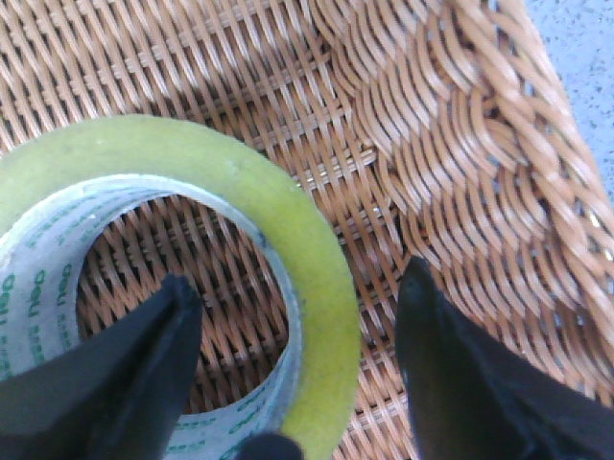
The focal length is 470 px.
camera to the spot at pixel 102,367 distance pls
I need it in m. 0.07m.
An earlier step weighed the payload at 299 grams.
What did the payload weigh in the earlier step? The payload weighed 299 grams.
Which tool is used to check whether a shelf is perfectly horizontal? A spirit level
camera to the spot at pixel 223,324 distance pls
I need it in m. 0.17m.
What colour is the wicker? The wicker is brown.
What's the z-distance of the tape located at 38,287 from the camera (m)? 0.14m.
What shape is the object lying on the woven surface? A round ring
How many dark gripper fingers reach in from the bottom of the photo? There are two dark gripper fingers.
